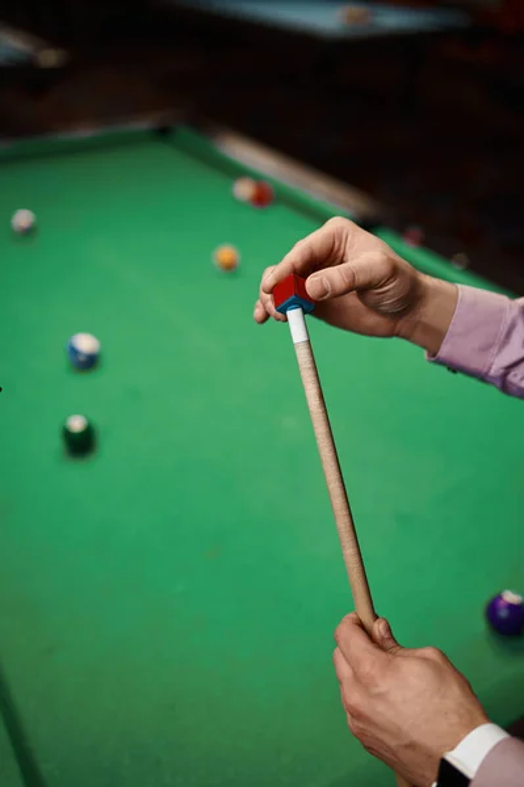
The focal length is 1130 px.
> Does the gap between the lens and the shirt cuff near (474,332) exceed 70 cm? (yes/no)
Yes.
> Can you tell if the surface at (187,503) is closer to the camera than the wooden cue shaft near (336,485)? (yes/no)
No.
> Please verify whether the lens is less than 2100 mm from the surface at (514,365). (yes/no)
Yes.
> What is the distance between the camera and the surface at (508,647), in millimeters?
Around 854 mm.
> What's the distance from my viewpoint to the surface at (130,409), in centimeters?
Around 105.5 cm.
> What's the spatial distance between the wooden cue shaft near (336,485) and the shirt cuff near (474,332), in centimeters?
Around 27.7 cm.
